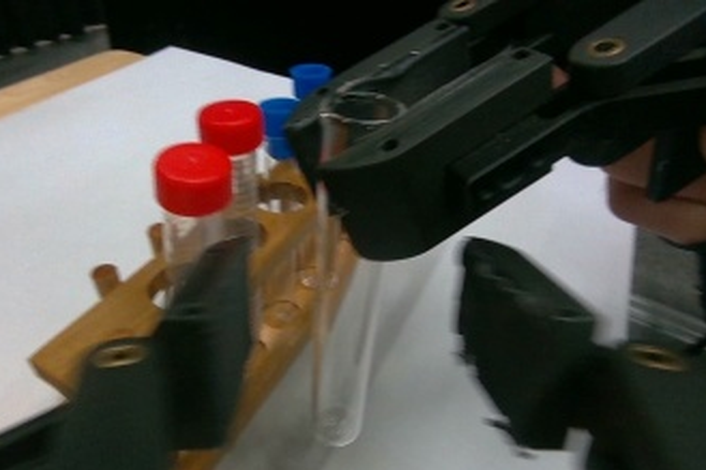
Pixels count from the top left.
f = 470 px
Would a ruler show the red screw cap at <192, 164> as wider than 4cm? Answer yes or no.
No
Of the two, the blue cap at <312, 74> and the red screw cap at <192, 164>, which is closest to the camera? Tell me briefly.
The red screw cap, by the look of it.
